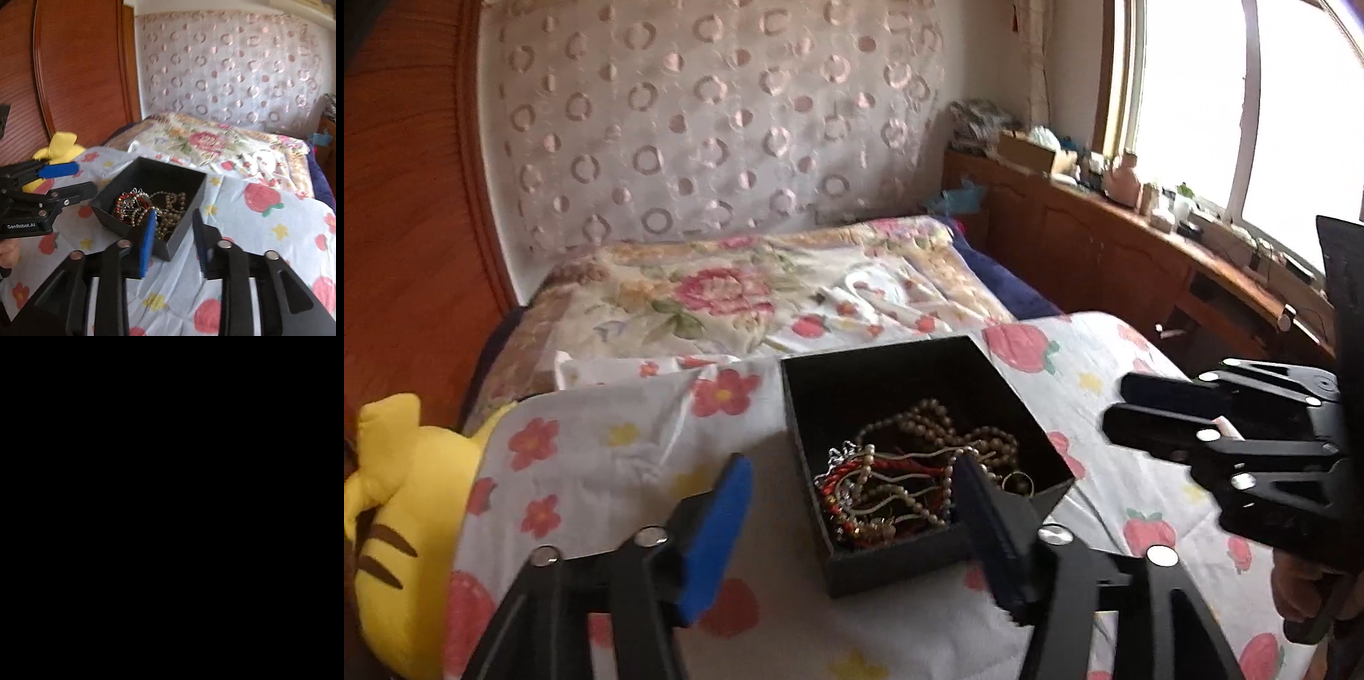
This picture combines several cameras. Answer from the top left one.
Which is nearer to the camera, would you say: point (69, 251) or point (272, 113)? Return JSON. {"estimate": "point (69, 251)"}
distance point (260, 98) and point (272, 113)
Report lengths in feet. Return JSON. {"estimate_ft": 0.8}
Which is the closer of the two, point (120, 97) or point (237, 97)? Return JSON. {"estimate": "point (120, 97)"}
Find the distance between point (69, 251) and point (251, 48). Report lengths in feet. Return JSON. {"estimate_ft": 6.9}
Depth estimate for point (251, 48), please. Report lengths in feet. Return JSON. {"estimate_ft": 4.0}
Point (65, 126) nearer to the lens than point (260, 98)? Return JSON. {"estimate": true}
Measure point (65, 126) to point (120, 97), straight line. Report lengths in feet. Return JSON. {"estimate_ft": 1.8}
